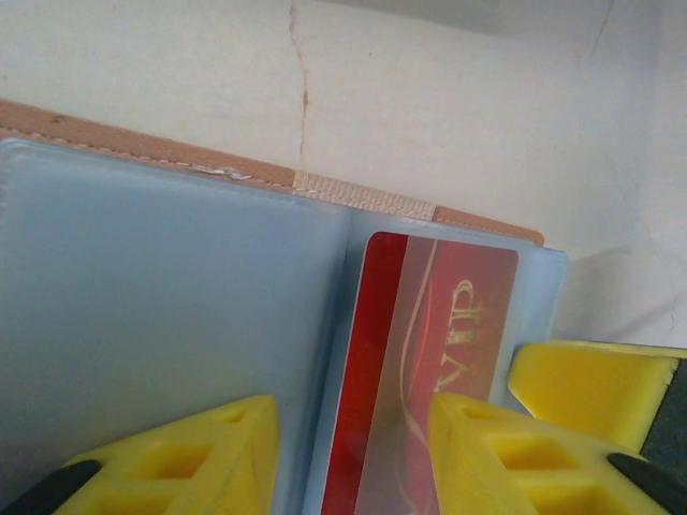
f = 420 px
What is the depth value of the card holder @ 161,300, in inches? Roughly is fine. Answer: 3 in.
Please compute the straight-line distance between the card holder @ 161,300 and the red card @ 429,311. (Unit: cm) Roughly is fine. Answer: 6 cm.
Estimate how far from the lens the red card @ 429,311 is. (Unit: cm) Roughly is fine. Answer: 10 cm.
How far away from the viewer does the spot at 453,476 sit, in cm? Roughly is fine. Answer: 8 cm.
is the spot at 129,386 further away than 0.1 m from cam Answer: No.
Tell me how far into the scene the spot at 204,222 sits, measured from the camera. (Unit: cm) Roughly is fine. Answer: 8 cm.
